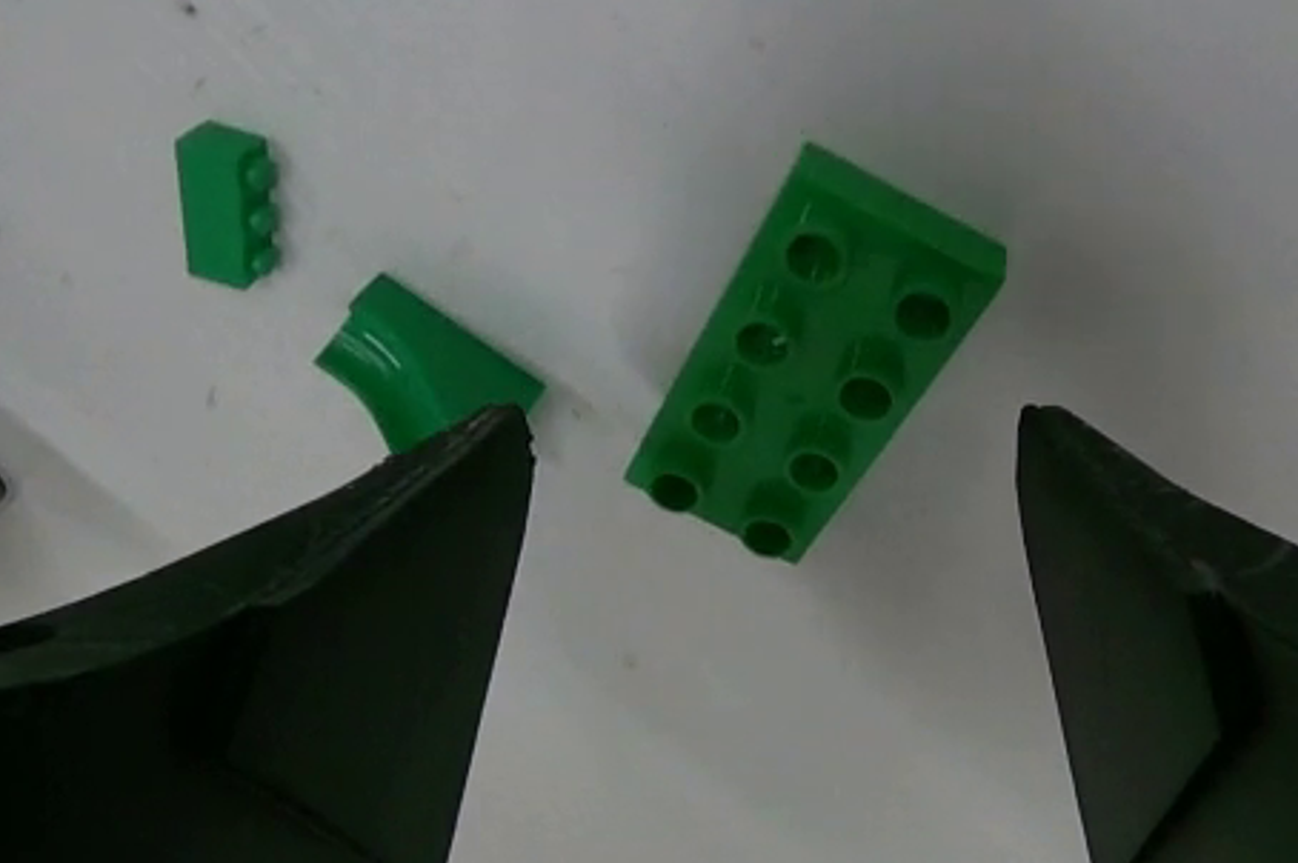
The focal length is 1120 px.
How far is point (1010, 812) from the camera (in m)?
0.217
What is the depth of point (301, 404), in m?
0.192
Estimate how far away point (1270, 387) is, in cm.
15.6
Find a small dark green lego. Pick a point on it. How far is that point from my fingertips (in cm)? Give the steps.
Where the fingertips would meet: at (764, 432), depth ≈ 14.9 cm
Small dark green lego: at (227, 201), depth ≈ 16.3 cm
Ahead = object depth − fingertip depth = 16.3 − 14.9 = 1.4 cm
Right of the fingertips ≈ -7.9 cm
Down from the fingertips ≈ -3.2 cm
Total distance = √(ahead² + right² + down²) = √(1.4² + (-7.9)² + (-3.2)²) = 8.6 cm
